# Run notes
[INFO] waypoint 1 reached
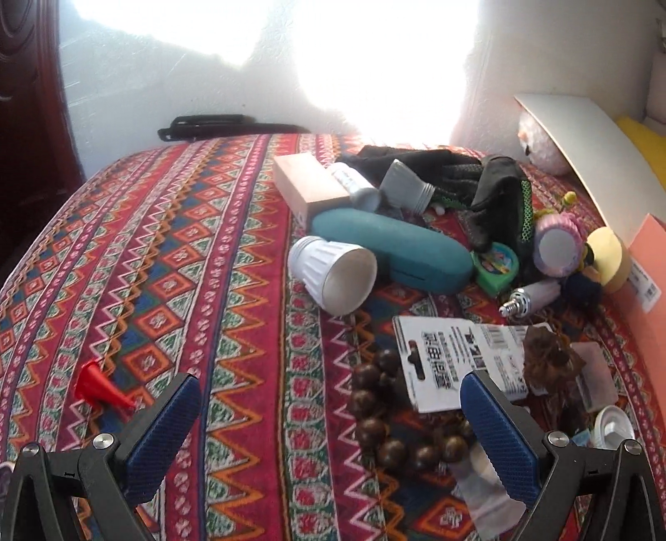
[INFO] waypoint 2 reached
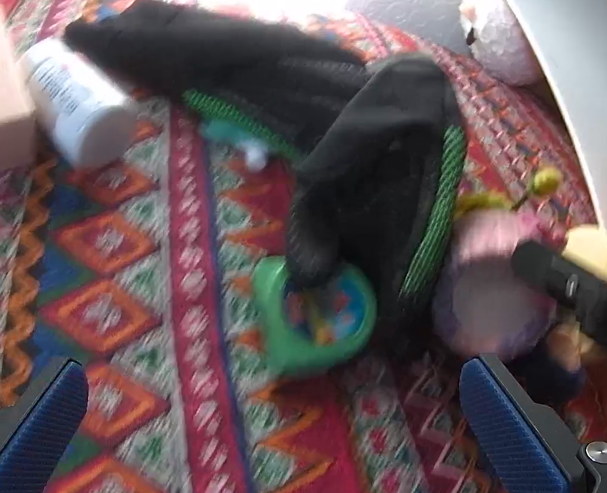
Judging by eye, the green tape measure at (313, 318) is 6.5 inches from the camera.
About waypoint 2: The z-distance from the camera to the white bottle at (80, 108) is 6.1 inches.
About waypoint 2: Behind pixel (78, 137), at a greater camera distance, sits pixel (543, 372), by 1.0 inches.
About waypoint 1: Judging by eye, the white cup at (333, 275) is 8.0 inches from the camera.
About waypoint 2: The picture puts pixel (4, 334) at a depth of 4.9 inches.
